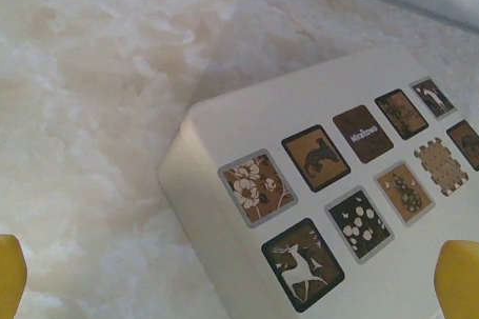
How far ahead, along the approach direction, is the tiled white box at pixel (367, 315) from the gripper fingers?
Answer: Approx. 3.3 in.
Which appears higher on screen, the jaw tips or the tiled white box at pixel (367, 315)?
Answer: The jaw tips.
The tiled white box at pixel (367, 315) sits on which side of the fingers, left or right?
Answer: Right.
